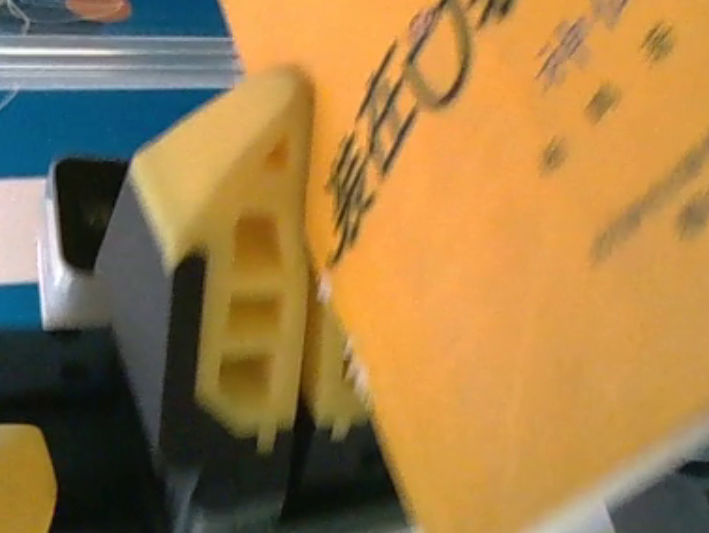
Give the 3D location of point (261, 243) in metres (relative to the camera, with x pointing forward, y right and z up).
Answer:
(0.131, -0.016, 0.004)

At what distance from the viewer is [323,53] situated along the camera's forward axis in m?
0.126

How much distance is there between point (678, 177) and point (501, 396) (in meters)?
0.034

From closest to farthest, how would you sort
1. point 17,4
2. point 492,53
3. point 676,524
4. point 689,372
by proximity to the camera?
point 689,372 < point 492,53 < point 676,524 < point 17,4

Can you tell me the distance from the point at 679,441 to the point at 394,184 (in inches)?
2.12

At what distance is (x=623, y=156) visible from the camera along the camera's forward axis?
0.074 meters

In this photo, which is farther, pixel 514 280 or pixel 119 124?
pixel 119 124

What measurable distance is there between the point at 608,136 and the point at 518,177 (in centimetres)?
1.4

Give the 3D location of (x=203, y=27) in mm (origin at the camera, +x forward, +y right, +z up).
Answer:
(778, -160, 255)

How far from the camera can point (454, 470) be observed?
0.096m

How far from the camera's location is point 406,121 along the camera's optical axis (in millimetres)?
106

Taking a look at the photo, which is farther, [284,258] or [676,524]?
[676,524]

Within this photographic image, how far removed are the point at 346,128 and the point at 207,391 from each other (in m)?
0.050

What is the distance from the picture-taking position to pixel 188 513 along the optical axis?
0.434 ft

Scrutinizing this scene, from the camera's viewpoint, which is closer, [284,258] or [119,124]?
[284,258]

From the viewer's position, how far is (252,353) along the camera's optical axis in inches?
5.23

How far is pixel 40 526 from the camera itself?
9.9cm

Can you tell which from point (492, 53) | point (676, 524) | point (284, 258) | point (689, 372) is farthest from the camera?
point (676, 524)

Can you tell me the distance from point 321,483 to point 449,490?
0.191 feet

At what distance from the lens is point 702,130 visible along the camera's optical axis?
66mm

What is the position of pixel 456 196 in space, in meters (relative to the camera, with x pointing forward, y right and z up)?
(0.096, 0.014, 0.009)

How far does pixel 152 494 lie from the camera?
14.7cm

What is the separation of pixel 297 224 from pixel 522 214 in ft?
0.175
